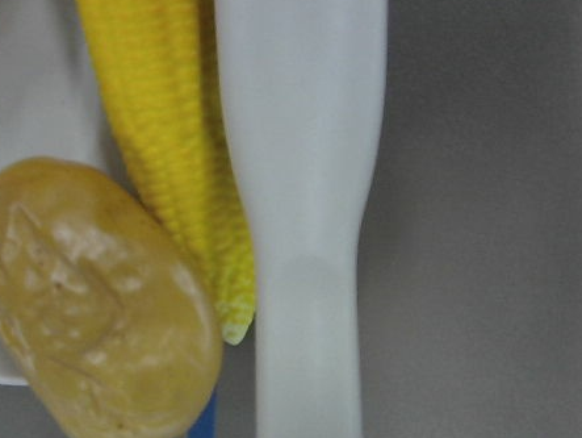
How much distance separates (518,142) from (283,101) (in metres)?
0.11

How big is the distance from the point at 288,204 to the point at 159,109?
0.05 m

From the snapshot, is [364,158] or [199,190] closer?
[364,158]

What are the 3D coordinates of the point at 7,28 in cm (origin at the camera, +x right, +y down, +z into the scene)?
(-9.6, -6.5, 20.3)

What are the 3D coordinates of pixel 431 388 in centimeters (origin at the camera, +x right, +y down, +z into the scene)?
(5.0, 6.0, 21.7)

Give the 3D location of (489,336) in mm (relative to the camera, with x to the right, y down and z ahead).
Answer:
(68, 40, 213)

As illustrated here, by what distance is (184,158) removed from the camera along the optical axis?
163mm

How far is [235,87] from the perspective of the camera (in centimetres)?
13.0

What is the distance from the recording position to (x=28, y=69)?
0.671ft

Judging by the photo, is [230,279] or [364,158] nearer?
[364,158]

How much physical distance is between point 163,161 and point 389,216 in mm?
83

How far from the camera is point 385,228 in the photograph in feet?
0.69

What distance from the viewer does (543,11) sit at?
19.5cm

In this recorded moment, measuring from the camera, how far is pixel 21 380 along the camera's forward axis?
0.627 feet

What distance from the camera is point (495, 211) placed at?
20.6 cm

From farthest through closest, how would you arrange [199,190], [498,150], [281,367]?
[498,150], [199,190], [281,367]

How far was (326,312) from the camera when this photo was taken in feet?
0.42

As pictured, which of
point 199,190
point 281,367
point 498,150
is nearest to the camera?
point 281,367

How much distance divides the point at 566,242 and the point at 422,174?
0.172 ft

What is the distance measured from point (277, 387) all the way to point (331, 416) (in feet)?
0.04

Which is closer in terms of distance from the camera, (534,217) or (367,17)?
(367,17)

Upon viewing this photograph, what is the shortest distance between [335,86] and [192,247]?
67 mm

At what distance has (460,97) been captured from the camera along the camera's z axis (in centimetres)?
20.1
